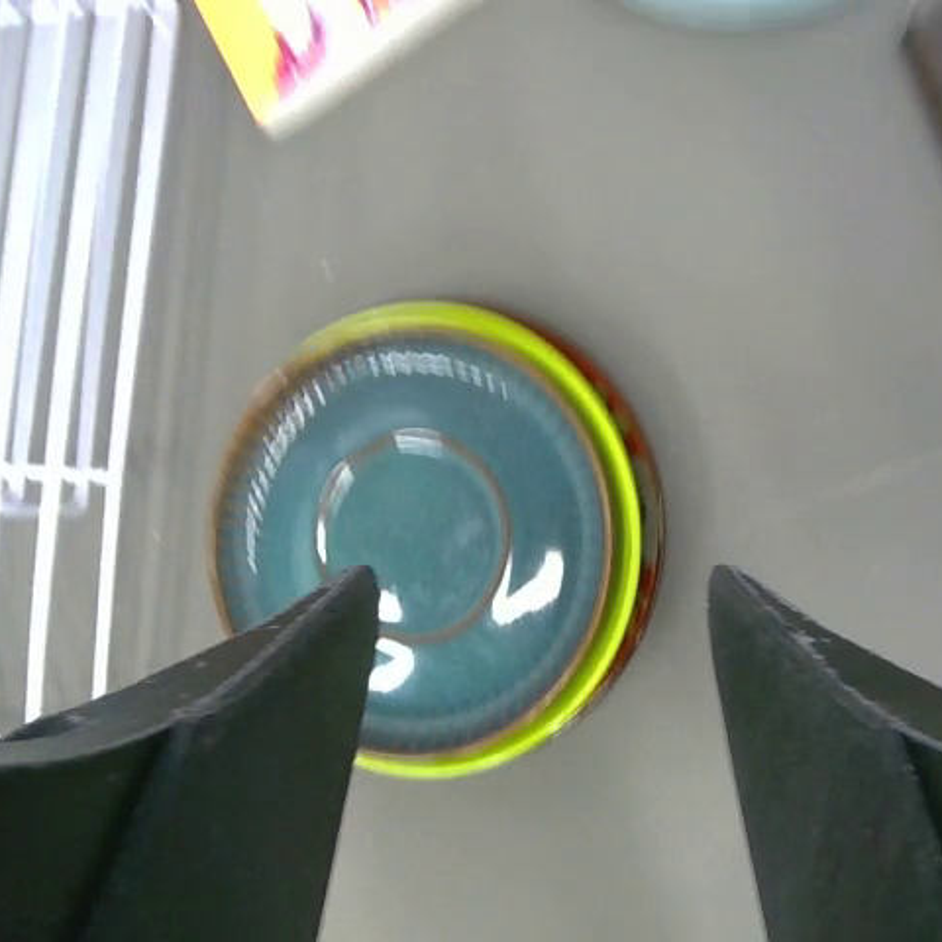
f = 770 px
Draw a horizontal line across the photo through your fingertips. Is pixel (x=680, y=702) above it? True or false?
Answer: false
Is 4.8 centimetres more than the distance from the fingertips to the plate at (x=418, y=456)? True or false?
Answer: false
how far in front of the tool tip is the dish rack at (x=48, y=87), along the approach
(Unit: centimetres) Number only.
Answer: 26.0
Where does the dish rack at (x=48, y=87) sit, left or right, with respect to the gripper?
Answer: left
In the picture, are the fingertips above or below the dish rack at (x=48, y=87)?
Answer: below
